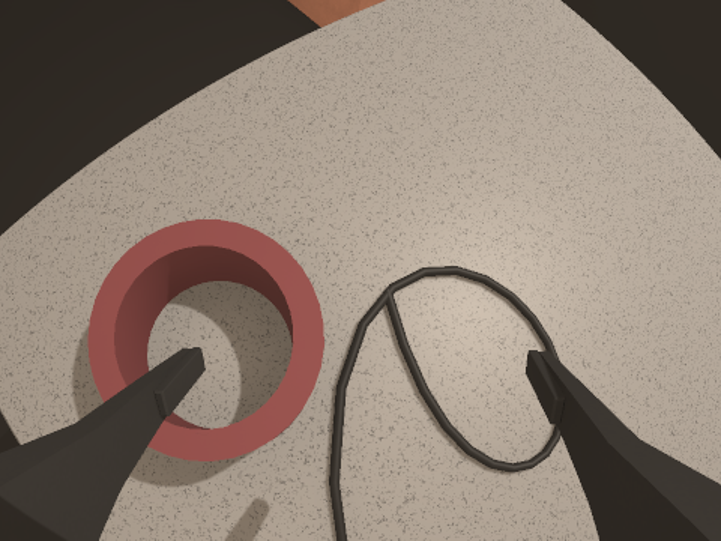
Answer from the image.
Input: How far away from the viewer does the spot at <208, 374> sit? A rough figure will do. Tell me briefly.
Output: Somewhere near 0.22m.
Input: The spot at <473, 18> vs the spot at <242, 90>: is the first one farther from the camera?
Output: Yes.
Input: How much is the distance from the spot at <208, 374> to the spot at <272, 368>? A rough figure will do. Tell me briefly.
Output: approx 0.03m
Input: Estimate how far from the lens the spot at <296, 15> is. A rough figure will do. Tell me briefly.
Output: 1.37m, roughly.
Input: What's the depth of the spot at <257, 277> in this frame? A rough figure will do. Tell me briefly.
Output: Approximately 0.21m.
